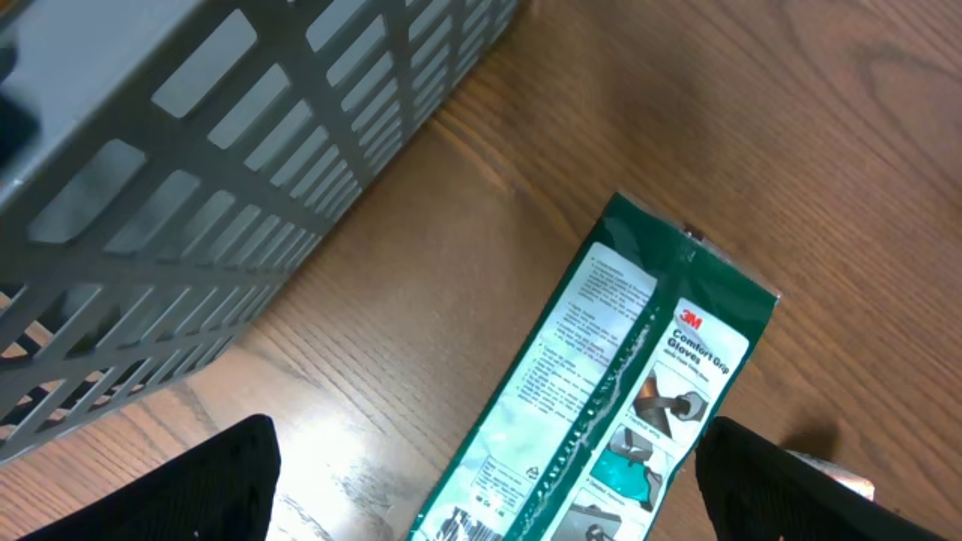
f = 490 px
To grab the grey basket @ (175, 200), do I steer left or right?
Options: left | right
left
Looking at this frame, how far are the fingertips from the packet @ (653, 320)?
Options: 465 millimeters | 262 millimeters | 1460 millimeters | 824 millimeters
262 millimeters
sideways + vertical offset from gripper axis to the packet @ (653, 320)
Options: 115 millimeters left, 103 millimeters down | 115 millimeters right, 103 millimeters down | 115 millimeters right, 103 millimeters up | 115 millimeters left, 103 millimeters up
115 millimeters right, 103 millimeters down
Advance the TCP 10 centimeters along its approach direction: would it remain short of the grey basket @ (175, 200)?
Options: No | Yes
No
